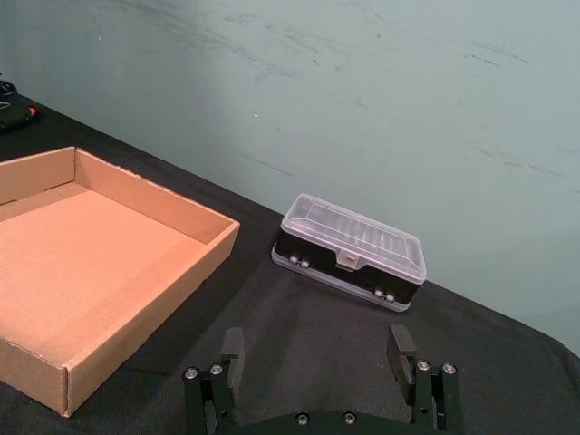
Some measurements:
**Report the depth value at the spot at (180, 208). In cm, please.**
about 36.1 cm

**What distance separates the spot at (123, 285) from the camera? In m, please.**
about 0.285 m

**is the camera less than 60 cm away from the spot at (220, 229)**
yes

